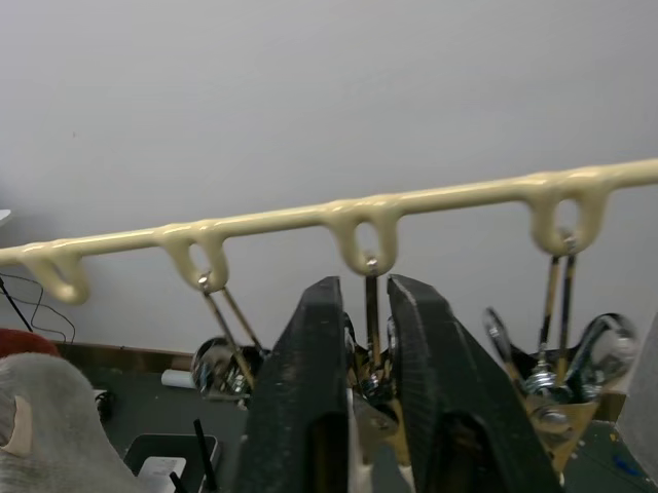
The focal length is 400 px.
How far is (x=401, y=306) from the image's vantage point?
8.7cm

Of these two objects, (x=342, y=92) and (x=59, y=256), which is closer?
(x=59, y=256)

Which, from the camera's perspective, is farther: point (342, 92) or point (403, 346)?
point (342, 92)

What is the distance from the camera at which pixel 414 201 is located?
11.1 cm

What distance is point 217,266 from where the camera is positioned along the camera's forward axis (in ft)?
0.428

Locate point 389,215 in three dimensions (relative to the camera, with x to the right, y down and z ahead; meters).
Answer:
(0.016, -0.008, 0.111)

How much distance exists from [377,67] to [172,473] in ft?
3.143

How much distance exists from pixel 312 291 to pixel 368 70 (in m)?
0.707

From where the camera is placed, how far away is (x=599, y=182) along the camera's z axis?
0.106 metres

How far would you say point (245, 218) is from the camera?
0.397ft

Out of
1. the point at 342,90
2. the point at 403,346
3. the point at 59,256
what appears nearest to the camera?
the point at 403,346

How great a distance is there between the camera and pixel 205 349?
7.33 inches

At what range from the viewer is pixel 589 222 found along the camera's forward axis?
0.375 feet

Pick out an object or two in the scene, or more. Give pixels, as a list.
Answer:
- metal clip (372,378)

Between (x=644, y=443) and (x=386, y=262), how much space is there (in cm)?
111.7

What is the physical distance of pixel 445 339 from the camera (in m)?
0.072

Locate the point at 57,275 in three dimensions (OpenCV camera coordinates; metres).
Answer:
(-0.091, 0.010, 0.132)

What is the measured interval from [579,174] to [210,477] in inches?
39.08
